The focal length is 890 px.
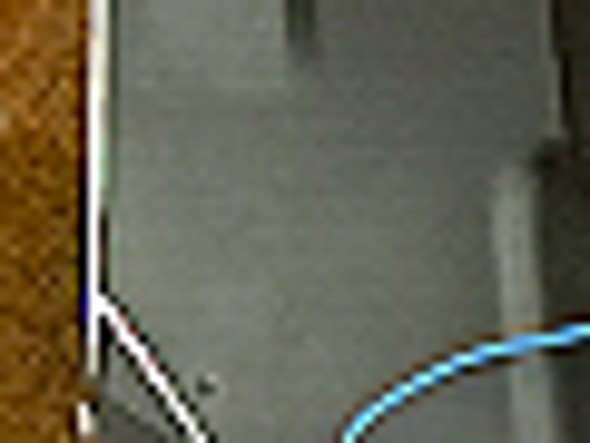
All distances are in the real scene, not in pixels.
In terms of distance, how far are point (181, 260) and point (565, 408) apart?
0.613 feet

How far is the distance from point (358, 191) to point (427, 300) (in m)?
0.06

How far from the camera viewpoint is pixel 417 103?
0.44 meters

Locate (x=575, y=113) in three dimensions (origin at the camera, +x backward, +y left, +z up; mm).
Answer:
(-461, -150, 58)

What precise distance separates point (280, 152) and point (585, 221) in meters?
0.15

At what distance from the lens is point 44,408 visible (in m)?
0.71

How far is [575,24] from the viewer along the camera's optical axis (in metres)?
0.47

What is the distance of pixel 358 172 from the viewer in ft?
1.42

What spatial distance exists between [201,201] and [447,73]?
0.14m

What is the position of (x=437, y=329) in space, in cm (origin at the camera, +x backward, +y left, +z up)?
(-41.8, -6.7, -5.1)

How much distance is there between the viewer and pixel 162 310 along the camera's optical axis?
0.42 m

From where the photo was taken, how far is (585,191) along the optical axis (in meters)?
0.40

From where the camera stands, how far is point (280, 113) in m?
0.44

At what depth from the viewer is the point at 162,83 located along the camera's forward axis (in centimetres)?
43.9

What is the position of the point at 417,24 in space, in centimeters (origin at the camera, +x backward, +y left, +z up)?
(-44.5, -6.2, 10.0)

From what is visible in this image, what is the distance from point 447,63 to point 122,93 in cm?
15.6

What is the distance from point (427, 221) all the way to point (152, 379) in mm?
143

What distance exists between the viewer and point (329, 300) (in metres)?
0.42
